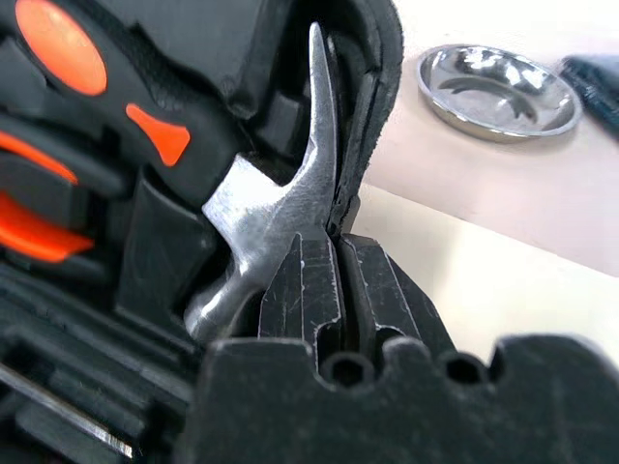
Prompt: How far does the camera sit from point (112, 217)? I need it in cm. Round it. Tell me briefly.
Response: Roughly 15 cm from the viewpoint.

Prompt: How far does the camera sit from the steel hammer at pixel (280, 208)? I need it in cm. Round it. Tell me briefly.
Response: Roughly 11 cm from the viewpoint.

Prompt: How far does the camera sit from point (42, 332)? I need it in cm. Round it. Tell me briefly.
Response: Roughly 15 cm from the viewpoint.

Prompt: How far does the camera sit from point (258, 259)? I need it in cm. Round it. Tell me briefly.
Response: Roughly 12 cm from the viewpoint.

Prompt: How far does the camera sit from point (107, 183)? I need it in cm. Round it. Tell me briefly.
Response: Roughly 13 cm from the viewpoint.

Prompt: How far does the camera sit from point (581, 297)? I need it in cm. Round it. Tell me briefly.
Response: Roughly 20 cm from the viewpoint.

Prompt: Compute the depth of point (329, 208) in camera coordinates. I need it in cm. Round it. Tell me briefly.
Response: The depth is 11 cm.

